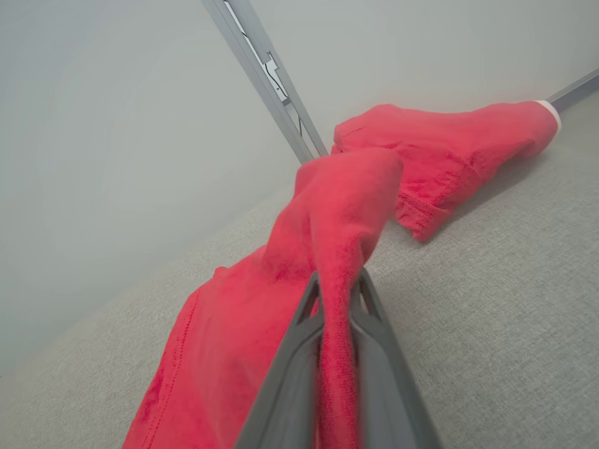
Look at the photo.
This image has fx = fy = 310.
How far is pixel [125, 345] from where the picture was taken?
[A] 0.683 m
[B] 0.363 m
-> B
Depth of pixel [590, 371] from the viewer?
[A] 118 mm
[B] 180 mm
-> A
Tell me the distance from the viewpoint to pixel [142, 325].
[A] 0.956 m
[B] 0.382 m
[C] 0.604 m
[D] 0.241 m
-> B
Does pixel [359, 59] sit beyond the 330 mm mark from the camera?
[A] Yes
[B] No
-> A
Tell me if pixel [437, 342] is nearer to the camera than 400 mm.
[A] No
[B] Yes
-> B
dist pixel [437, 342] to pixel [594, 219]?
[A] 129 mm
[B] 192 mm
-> A
